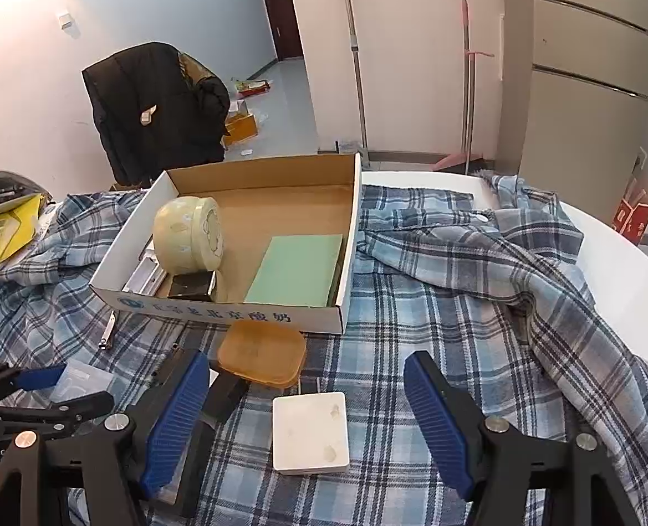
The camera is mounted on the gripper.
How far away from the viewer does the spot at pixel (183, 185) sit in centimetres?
39.2 cm
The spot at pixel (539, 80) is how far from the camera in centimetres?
82.9 cm
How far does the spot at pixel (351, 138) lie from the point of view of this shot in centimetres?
169.7 cm
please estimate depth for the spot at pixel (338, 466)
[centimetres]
16.8 cm
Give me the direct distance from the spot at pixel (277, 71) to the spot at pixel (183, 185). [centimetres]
373.2 cm
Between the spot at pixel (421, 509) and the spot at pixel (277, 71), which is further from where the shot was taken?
the spot at pixel (277, 71)
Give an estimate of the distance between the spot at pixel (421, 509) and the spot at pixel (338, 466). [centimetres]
6.0 cm
